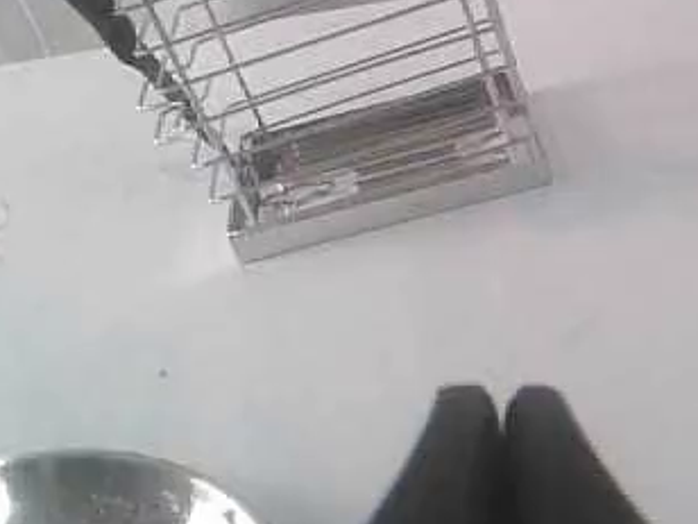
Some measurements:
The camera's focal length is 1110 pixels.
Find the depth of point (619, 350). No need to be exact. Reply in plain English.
Point (619, 350) has a depth from the camera of 38 cm.

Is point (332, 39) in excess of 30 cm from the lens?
yes

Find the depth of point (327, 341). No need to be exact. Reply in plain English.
Along the camera's viewing axis, point (327, 341) is 43 cm out.

